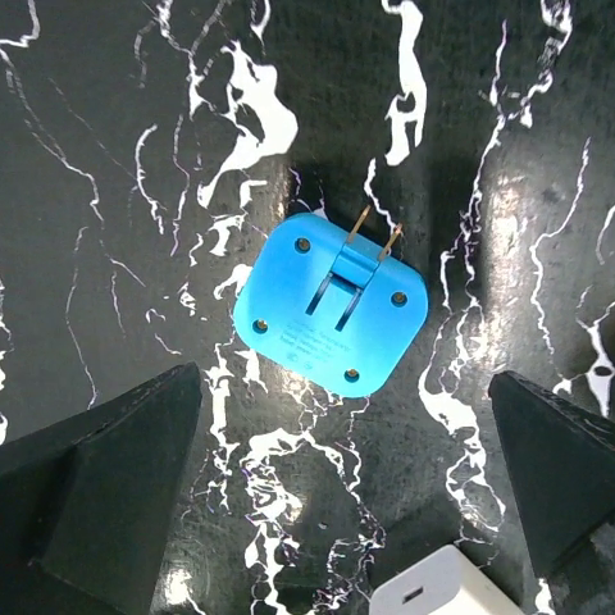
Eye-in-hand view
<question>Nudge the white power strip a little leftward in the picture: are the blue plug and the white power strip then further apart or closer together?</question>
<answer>closer together</answer>
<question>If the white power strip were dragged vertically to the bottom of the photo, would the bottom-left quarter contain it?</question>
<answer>no</answer>
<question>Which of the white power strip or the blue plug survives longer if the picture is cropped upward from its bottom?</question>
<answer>the blue plug</answer>
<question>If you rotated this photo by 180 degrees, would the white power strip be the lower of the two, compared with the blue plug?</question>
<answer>no</answer>
